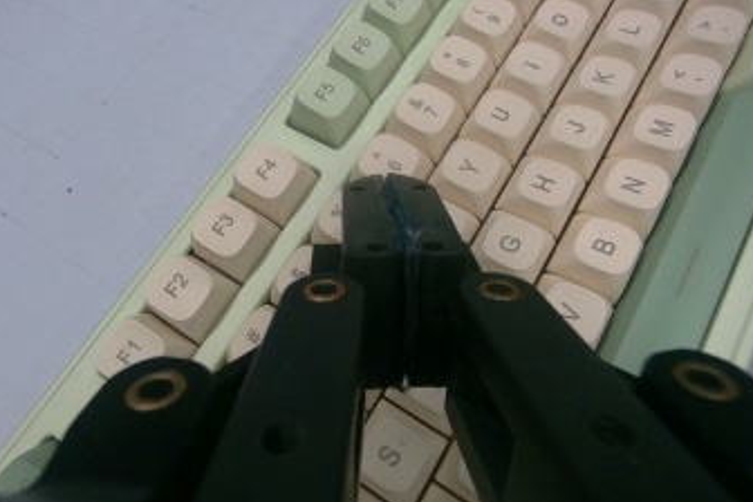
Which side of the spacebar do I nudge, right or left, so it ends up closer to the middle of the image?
Right.
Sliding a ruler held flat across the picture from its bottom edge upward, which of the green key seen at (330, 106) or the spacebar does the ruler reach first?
The spacebar.
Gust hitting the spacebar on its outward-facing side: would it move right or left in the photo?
Left.
